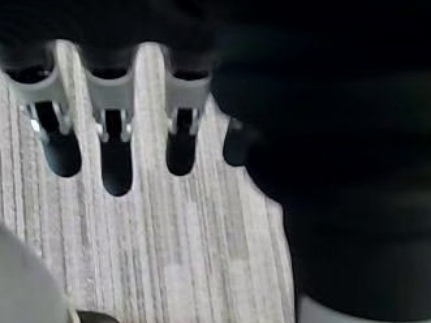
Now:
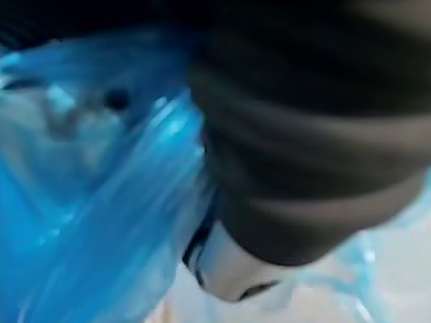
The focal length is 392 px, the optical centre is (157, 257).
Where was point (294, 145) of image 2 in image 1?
on the gripper
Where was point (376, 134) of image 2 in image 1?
moved
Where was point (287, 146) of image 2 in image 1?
on the gripper
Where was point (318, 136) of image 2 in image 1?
on the gripper
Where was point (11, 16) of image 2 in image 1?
on the gripper
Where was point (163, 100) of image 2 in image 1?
out of view
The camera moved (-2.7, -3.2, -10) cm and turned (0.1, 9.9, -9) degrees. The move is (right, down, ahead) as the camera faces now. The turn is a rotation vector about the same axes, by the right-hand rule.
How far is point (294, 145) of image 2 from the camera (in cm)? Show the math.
Match in image 1: it moves with the camera, so can't triangulate
Depth by eye ≈ 6.1 cm
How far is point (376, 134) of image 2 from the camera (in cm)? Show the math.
Match in image 1: it moved, so can't triangulate
Depth by eye ≈ 5.6 cm
